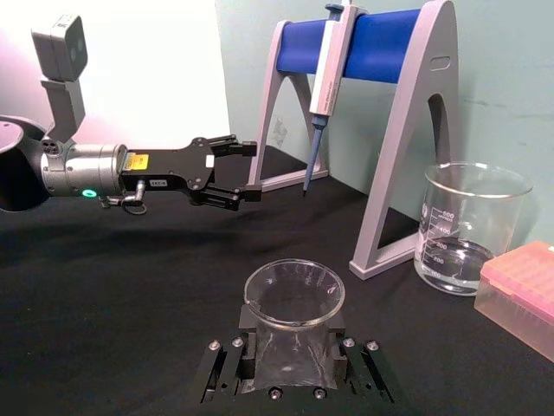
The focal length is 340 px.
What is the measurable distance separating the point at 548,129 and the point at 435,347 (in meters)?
0.23

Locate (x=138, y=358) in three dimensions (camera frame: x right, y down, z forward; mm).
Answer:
(-121, 133, 300)

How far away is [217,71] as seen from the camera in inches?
41.49

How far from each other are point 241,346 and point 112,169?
0.910ft

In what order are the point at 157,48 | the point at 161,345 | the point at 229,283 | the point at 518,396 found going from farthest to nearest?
the point at 157,48, the point at 229,283, the point at 161,345, the point at 518,396

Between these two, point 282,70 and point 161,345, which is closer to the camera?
point 161,345

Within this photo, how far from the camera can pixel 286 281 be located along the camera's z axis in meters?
0.16

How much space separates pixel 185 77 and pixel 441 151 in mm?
854

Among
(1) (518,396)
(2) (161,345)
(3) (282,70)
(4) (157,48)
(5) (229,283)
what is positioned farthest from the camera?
(4) (157,48)

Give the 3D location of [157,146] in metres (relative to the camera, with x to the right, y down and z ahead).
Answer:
(-0.372, -0.196, 1.074)

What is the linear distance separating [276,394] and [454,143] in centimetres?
35.9

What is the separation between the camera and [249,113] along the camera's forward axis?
0.96m

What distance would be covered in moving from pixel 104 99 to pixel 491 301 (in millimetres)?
1022

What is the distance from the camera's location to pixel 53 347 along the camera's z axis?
31.5 cm

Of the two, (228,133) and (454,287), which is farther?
(228,133)

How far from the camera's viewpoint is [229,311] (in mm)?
347

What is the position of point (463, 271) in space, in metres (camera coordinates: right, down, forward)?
(0.189, 0.064, 0.339)

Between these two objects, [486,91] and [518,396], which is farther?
[486,91]

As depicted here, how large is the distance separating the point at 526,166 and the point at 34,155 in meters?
0.50

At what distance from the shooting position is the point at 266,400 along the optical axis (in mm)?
101

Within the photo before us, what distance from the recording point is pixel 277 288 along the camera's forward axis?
161 mm

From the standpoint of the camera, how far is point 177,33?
3.169 feet

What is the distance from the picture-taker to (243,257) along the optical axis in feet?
1.42
